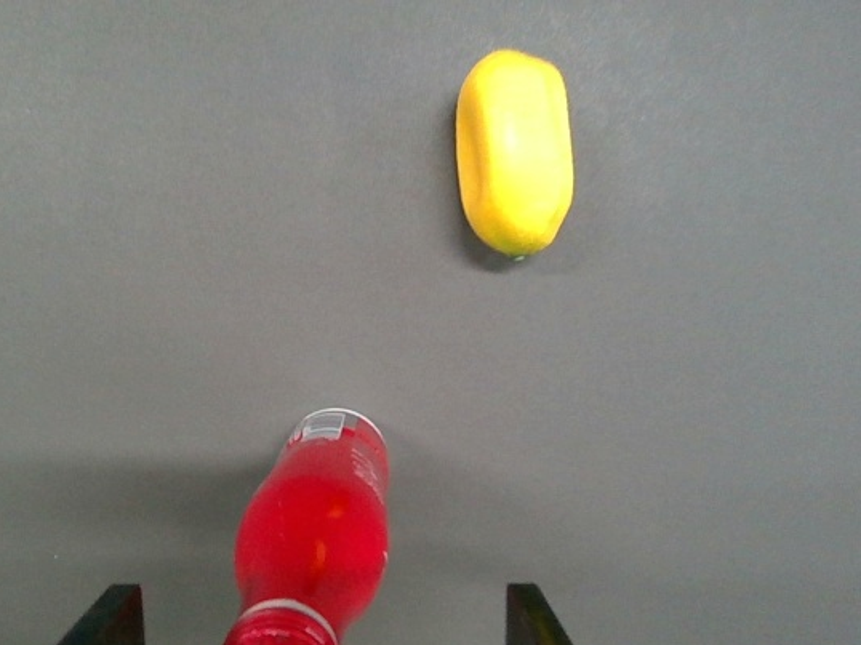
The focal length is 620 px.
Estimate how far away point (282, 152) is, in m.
0.29
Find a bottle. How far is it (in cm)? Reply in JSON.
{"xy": [311, 543], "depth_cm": 17.7}
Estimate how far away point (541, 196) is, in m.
0.25
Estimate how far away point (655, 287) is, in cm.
30.0
